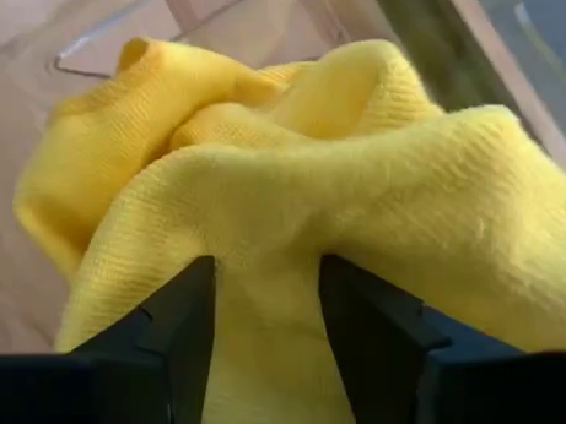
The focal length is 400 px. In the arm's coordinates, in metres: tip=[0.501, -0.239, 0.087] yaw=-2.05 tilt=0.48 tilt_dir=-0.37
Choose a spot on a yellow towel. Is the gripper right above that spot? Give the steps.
Yellow towel: pixel (284, 164)
Where the gripper would land: (275, 272)
Gap right in the image ≈ 0.002 m
Gap up in the image ≈ 0.026 m
Image right, in the arm's axes = (cos(yaw), sin(yaw)) = (cos(-2.05), sin(-2.05)) = (-0.461, -0.887)
Image up, in the arm's axes = (-sin(yaw), cos(yaw)) = (0.887, -0.461)
Move = gap right × image right + gap up × image up = 0.002 × (-0.461, -0.887) + 0.026 × (0.887, -0.461) = (0.022, -0.014) m
Goal = tip + move = (0.501, -0.239) + (0.022, -0.014) = (0.523, -0.253) m
Distance to move = √(0.022² + (-0.014)²) = 0.026 m
Lined up (within 0.02 m)? 0.026 ≥ 0.02, so no
